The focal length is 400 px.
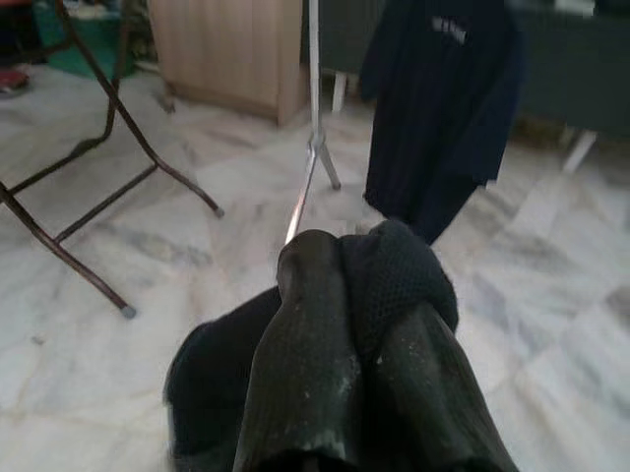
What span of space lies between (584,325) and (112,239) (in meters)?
1.300

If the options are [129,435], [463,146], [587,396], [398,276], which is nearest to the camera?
[398,276]

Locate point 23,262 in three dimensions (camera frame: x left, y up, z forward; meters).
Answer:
(0.771, -0.065, 1.034)

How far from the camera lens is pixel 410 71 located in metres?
0.807

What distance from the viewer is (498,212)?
1365mm

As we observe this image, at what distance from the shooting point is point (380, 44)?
2.829ft

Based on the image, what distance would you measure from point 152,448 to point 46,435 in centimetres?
20.4

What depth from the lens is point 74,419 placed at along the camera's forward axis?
77.5cm

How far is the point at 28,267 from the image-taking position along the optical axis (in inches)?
40.23

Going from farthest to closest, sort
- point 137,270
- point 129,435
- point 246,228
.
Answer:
1. point 246,228
2. point 137,270
3. point 129,435

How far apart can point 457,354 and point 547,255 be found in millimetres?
1349

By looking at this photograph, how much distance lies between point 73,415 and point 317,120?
2.686 feet

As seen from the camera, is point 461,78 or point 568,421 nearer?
point 461,78

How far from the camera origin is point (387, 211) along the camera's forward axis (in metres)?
1.088

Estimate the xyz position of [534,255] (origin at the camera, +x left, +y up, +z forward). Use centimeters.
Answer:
(-66.7, -5.5, 122.1)

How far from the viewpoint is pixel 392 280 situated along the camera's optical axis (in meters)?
0.070

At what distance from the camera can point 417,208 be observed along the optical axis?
0.868m

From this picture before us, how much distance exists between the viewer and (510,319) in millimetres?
1033

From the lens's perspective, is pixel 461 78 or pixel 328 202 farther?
pixel 328 202

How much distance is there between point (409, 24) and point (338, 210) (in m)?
0.629

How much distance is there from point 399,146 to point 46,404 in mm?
920

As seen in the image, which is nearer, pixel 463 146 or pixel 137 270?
pixel 463 146

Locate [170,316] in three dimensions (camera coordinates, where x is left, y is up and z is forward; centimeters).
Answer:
(35.1, -18.9, 95.3)
